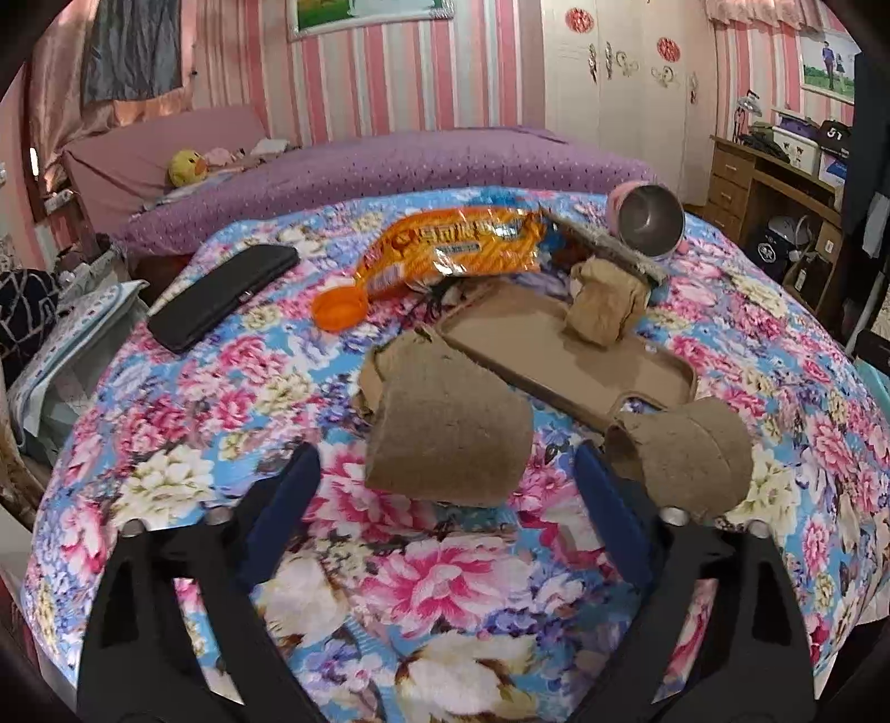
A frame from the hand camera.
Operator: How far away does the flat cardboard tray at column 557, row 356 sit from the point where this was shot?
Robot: 18.7 centimeters.
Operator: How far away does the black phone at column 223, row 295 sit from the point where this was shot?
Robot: 24.3 centimeters.
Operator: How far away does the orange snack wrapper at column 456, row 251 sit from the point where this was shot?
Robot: 22.4 centimeters.
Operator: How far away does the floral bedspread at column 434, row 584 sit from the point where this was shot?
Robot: 9.3 centimeters.
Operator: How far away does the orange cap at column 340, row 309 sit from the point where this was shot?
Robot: 22.4 centimeters.
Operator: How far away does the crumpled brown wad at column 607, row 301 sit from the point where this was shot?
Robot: 16.8 centimeters.
